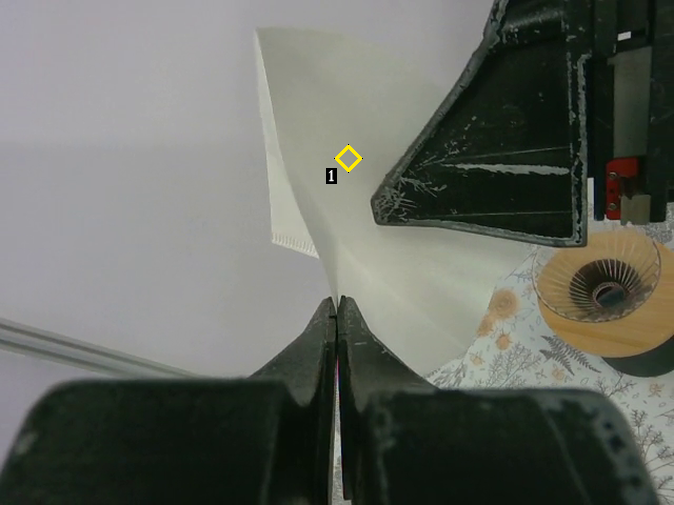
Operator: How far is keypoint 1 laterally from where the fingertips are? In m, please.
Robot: 0.004 metres right to line up with keypoint 1.
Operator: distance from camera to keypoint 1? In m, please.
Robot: About 0.173 metres.
